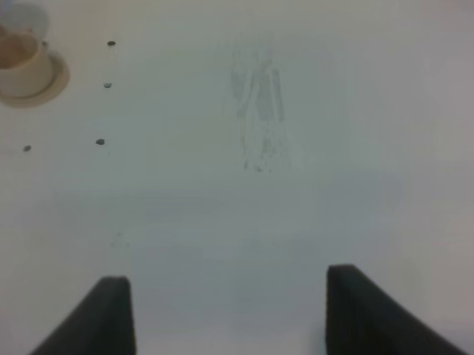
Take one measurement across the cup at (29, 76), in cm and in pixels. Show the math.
Real size ≈ 7.3 cm
Edge pixels: (8, 34), (41, 101)
Apparent size = √((41 − 8)² + (101 − 34)²) = 75 px
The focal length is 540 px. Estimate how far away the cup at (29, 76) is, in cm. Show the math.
Distance = focal length × real size ÷ apparent size = 540 × 7.3 ÷ 75 = 52.6 cm
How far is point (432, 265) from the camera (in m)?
0.386
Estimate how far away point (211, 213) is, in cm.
43.2
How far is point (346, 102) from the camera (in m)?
0.492
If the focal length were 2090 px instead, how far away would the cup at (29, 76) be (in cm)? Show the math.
Distance = focal length × real size ÷ apparent size = 2090 × 7.3 ÷ 75 = 203.4 cm
